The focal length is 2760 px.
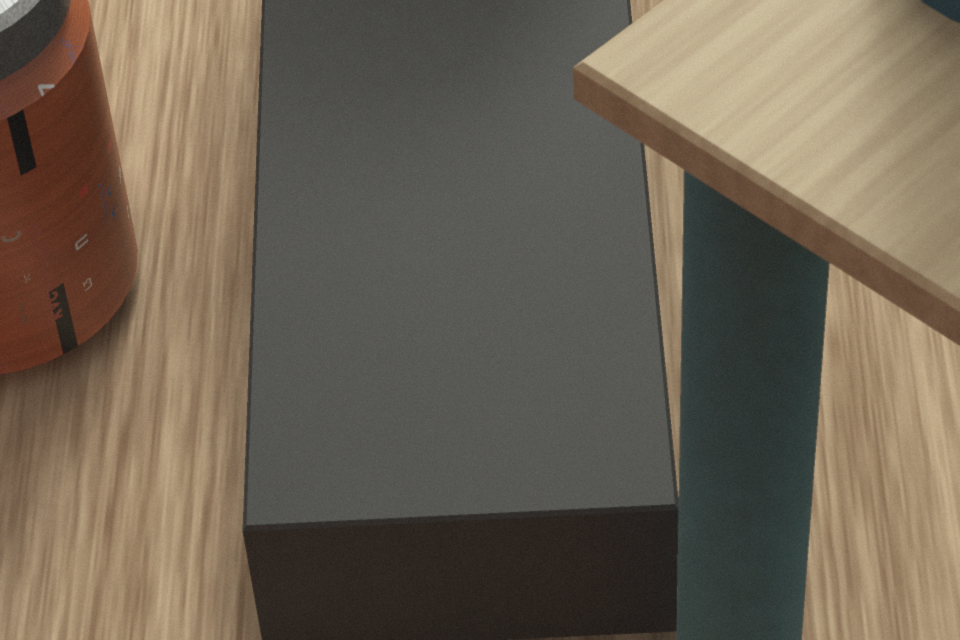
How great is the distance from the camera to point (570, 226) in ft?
1.794

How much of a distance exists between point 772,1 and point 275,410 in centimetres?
16.8

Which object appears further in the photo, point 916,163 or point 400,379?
point 400,379

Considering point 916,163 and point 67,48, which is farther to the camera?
point 67,48

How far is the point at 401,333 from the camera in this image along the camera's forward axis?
53.0cm

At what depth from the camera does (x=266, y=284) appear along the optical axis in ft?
1.771

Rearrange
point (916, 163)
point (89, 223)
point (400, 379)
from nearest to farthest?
point (916, 163), point (400, 379), point (89, 223)

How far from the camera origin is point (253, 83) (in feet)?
2.087

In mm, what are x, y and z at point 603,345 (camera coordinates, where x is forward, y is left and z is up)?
(526, -24, -5)

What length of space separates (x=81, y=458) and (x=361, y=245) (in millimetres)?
74

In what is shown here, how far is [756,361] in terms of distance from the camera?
16.73 inches

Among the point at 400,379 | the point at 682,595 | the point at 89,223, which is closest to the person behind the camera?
the point at 682,595

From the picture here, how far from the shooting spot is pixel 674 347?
57.7cm

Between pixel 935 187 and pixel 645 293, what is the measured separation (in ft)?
0.585

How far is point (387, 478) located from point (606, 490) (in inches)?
1.58

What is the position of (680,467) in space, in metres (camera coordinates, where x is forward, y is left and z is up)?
(0.460, -0.033, -0.025)

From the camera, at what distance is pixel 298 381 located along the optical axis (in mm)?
523

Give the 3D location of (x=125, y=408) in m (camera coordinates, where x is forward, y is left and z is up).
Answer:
(0.572, 0.074, -0.018)

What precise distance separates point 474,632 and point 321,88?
0.405 ft

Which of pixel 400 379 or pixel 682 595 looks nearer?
pixel 682 595

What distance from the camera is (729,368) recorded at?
42.8cm

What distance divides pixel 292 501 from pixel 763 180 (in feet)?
0.550

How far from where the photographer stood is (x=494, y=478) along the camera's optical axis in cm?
50.5
